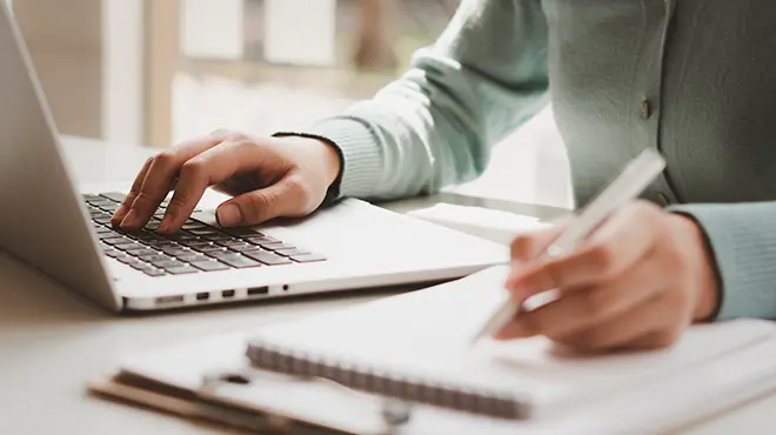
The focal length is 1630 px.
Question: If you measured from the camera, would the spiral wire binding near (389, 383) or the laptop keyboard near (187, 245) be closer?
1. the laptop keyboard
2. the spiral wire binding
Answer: 2

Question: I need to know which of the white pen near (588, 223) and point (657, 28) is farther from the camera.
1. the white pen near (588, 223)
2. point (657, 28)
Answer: 2

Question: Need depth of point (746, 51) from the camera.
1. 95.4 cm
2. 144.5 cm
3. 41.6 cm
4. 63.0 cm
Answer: 2

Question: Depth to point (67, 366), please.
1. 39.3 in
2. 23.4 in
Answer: 1

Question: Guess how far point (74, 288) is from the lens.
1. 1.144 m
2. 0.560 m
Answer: 1

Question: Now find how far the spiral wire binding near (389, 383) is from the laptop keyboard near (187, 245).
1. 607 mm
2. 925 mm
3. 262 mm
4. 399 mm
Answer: 4

